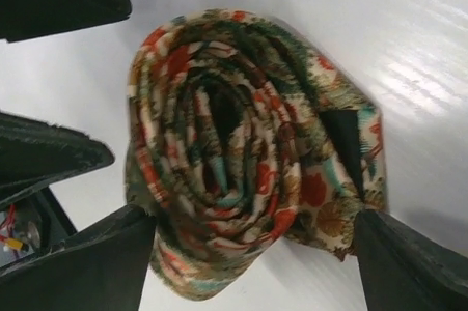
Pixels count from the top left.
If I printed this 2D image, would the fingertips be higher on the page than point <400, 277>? yes
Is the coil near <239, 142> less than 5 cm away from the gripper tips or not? yes
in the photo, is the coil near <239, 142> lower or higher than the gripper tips higher
